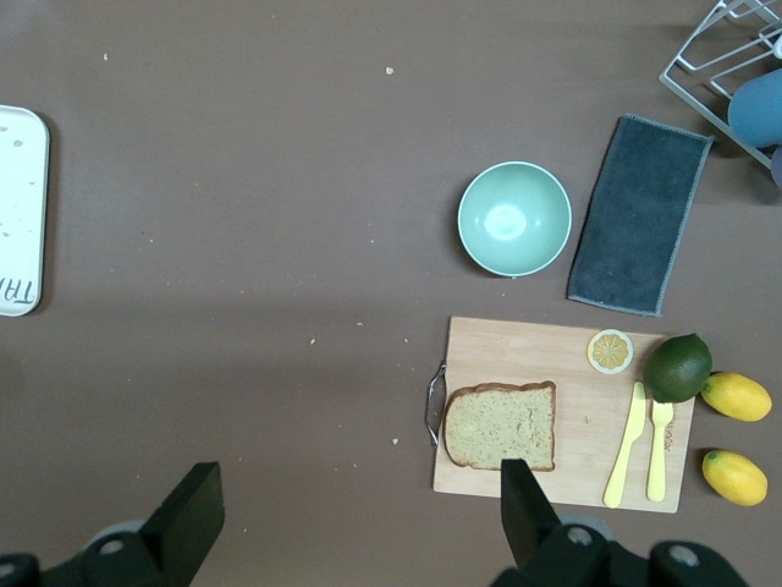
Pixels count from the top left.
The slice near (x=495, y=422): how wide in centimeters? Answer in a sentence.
That'd be about 14.2 cm.
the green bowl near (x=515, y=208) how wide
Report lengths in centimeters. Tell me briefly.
About 13.3 cm across.
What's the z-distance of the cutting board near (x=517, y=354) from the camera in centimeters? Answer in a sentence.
It's roughly 60.7 cm from the lens.
